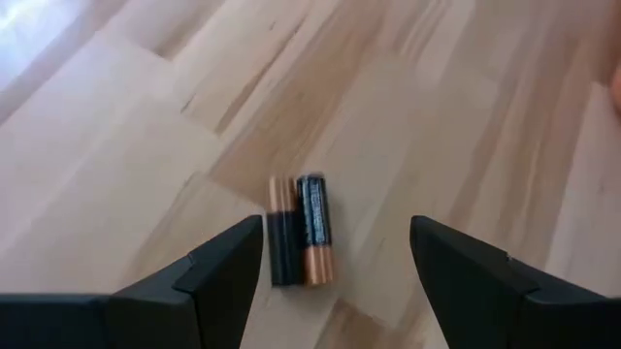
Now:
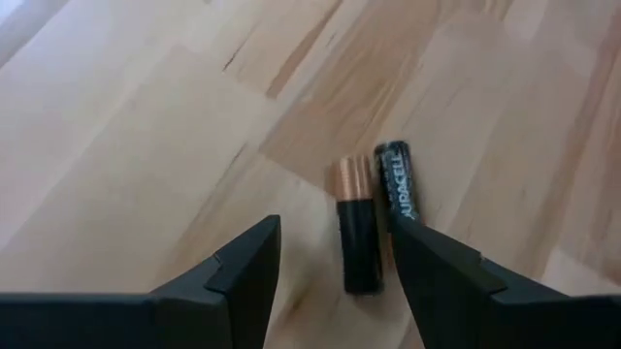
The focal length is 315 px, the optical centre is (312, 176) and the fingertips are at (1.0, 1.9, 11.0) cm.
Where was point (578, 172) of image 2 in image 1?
[482, 187]
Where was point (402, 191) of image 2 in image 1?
[316, 216]
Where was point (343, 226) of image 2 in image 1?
[270, 233]
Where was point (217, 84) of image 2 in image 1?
[176, 125]
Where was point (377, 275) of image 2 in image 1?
[304, 275]
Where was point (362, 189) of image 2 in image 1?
[286, 206]
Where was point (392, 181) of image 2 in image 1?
[309, 207]
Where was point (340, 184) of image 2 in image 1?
[268, 200]
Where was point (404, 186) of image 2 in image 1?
[318, 213]
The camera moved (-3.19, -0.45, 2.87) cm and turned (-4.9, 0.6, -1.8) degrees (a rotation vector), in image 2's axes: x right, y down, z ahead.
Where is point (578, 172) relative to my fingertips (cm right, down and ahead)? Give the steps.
In image 1: (482, 187)
Lens distortion: small
Without the rotation = (482, 187) rotated by (4.9, -0.6, 1.8) degrees = (478, 165)
Shift in x = 478 - 578 = -100 px
Pixels from centre = 478 - 312 = 166 px
Depth = (focal length * move right - pixels from centre * move ahead) / shift = (315 * (-3.19) - 166 * 2.87) / (-100) = (-1004.85 - 476.42) / (-100) = -1481.27 / (-100) = 14.8 cm
Right of the camera ~ 12.7 cm
Down from the camera ~ -0.2 cm
From the fingertips = (right, down, depth) - fingertips = (12.7, -0.2, 14.8) - (1.0, 1.9, 11.0) = (11.7, -2.1, 3.8) cm
If I closed now, would that point be between the fingertips? no
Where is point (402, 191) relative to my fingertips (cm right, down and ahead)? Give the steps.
In image 1: (316, 216)
Lens distortion: small
Without the rotation = (316, 216) rotated by (4.9, -0.6, 1.8) degrees = (312, 189)
Shift in x = 312 - 402 = -90 px
Pixels from centre = 312 - 312 = 0 px
Depth = (focal length * move right - pixels from centre * move ahead) / shift = (315 * (-3.19) - 0 * 2.87) / (-90) = (-1004.85 - 0) / (-90) = -1004.85 / (-90) = 11.2 cm
Right of the camera = (x - centre x) * depth / focal length = (402 - 312) * 11.2 / 315 = 3.2 cm
Down from the camera = (y - centre y) * depth / focal length = (191 - 176) * 11.2 / 315 = 0.5 cm
From the fingertips = (right, down, depth) - fingertips = (3.2, 0.5, 11.2) - (1.0, 1.9, 11.0) = (2.2, -1.4, 0.2) cm
If I closed now, would that point be between the fingertips? maybe
